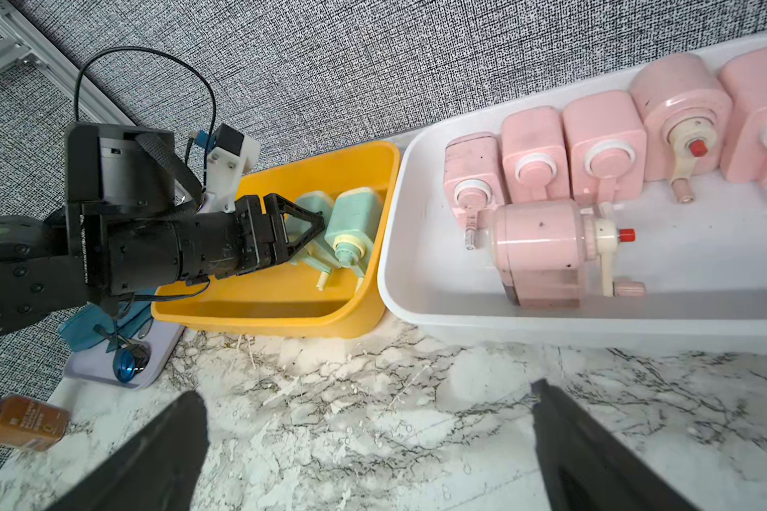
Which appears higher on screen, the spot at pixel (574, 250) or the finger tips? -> The spot at pixel (574, 250)
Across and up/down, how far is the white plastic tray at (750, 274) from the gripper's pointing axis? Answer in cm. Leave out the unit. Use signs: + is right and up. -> +28.0, -5.6
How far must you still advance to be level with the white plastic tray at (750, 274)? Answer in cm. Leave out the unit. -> 14.5
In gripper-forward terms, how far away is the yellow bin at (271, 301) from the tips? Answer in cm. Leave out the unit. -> 31.8
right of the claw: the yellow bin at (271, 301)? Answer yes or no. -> No
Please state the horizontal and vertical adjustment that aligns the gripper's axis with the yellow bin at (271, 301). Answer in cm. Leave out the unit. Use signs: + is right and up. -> -14.0, -22.2
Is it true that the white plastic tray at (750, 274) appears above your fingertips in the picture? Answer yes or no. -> Yes
